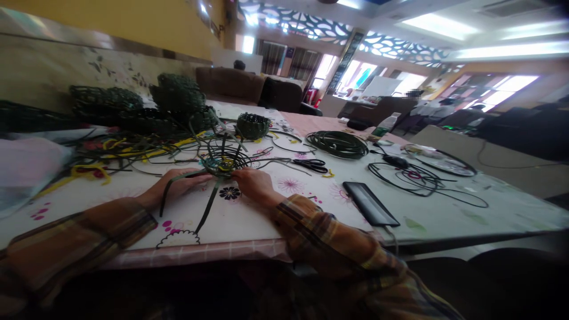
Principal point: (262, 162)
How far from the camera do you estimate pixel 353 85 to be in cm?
556.0

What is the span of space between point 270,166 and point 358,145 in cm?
53.5

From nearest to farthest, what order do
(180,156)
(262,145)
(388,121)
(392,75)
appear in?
(180,156) → (262,145) → (388,121) → (392,75)

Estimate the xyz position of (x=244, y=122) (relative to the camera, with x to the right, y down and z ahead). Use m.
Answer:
(-0.073, -0.214, 0.559)

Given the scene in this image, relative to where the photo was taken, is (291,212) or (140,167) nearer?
(291,212)

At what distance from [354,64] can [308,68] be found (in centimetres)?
185.2

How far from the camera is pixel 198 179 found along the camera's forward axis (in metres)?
0.301

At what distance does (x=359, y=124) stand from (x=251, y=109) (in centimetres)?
82.6

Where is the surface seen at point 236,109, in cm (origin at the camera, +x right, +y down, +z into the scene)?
(-18.1, -48.4, 93.9)

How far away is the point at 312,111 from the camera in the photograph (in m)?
1.683

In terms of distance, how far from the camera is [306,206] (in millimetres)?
273

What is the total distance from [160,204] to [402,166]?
0.901 meters

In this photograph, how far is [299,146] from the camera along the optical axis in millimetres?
628

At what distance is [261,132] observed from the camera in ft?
1.946

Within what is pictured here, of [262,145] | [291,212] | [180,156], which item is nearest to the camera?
[291,212]

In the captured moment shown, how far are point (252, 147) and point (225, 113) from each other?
43.4cm

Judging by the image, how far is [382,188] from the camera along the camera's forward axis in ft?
1.513

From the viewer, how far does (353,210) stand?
0.359 meters

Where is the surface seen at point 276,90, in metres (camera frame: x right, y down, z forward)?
(0.149, -1.098, 1.577)

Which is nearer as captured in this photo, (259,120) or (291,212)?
(291,212)

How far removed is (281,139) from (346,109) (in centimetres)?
415.2

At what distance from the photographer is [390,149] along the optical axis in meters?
0.794

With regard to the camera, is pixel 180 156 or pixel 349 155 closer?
pixel 180 156
